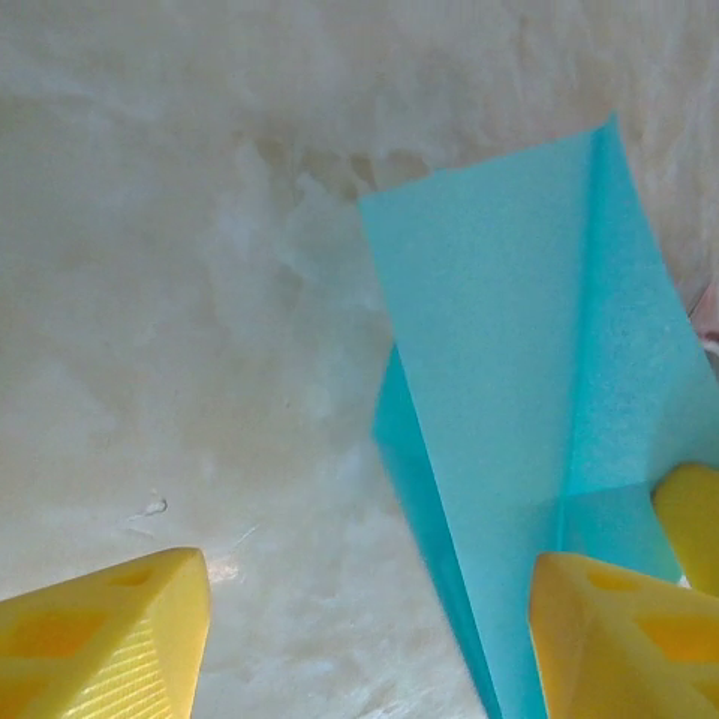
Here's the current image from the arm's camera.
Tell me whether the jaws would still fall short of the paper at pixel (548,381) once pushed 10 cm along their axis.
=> nope
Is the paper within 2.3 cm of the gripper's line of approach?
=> nope
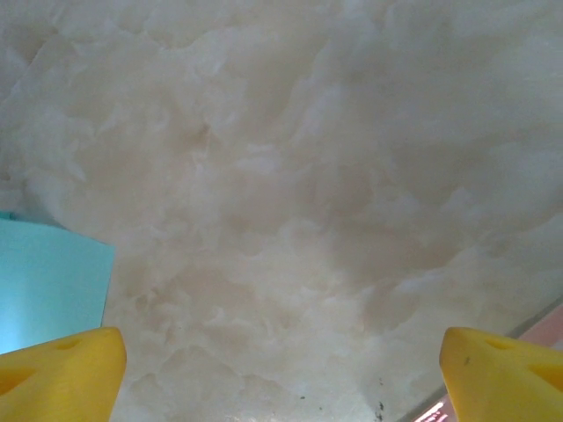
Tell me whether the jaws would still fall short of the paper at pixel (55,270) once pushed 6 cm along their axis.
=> yep
